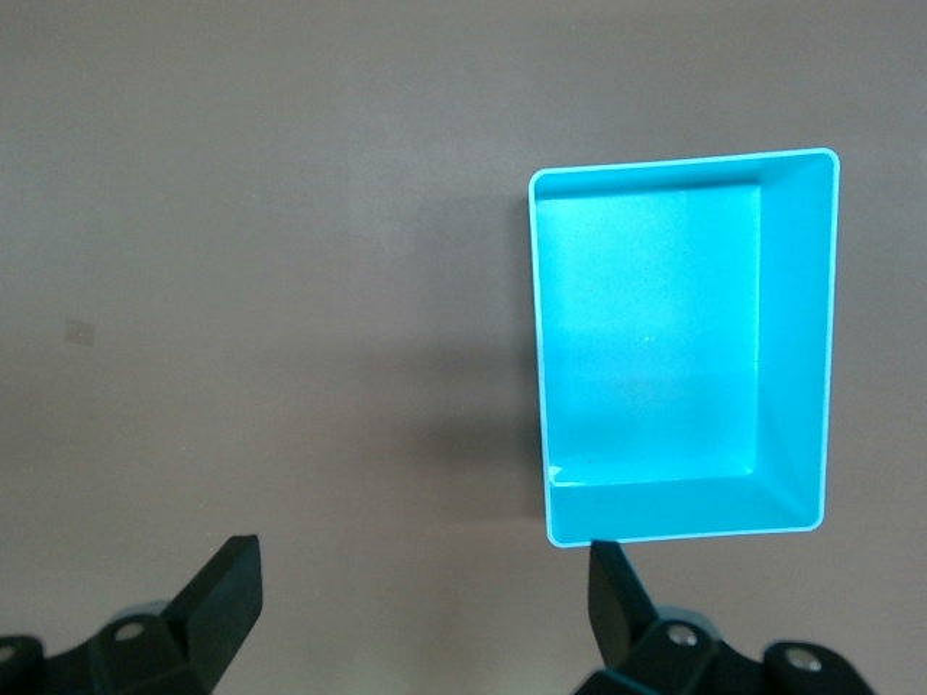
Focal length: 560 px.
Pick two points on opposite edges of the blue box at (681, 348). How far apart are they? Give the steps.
True span ≈ 25.0 cm
Edge pixels: (539, 356), (829, 340)
Span in pixels = √((829 − 539)² + (356 − 340)²) = 290 px
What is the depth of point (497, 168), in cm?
52.9
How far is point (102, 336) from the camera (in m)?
0.56
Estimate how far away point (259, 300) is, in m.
0.55
